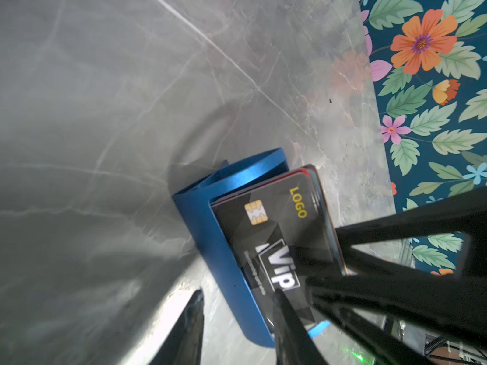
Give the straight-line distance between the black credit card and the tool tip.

My estimate: 3.8 centimetres.

